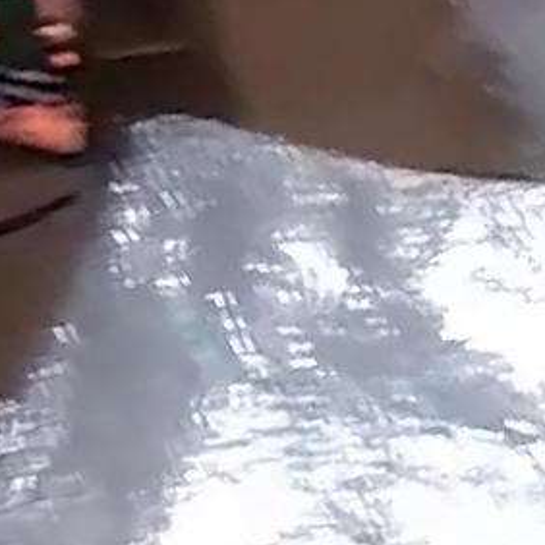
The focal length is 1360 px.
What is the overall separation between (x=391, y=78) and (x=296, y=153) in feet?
0.581

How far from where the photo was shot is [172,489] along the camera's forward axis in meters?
0.601

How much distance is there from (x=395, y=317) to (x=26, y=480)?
0.621 feet

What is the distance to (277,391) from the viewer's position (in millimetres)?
633

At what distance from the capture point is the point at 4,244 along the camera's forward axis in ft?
2.356

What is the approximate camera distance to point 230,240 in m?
0.679

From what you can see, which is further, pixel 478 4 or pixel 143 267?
pixel 478 4

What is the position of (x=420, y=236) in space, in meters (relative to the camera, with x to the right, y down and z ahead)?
(0.075, -0.018, 0.684)

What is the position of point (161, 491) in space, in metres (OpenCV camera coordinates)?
(-0.048, 0.095, 0.600)

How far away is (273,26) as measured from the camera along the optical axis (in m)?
0.830

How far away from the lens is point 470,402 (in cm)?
62.9

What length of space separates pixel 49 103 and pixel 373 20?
0.212m

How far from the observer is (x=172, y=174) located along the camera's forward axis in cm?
68.8

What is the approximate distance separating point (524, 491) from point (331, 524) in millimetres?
87

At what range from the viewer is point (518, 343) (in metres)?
0.643

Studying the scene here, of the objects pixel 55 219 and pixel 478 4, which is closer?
pixel 55 219

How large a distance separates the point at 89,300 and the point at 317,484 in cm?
15.0

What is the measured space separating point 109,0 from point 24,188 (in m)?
0.108

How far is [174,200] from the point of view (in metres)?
0.684

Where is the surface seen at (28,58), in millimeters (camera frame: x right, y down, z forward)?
(-127, -112, 726)
